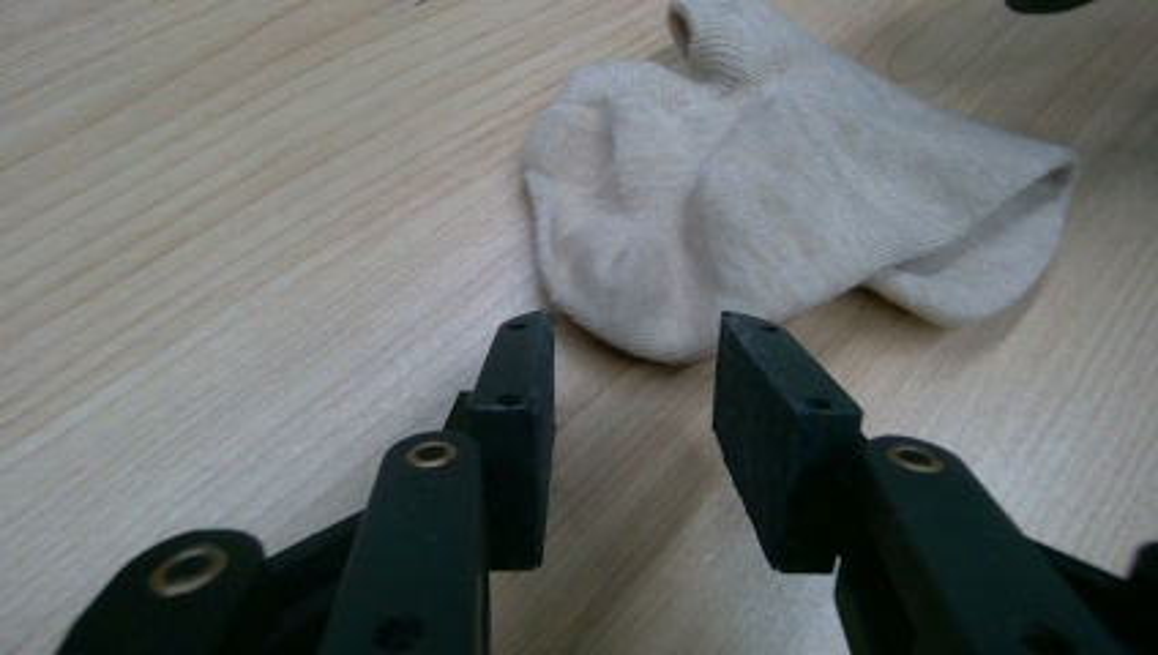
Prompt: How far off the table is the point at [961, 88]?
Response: 0.0 cm

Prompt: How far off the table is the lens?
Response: 10.9 cm

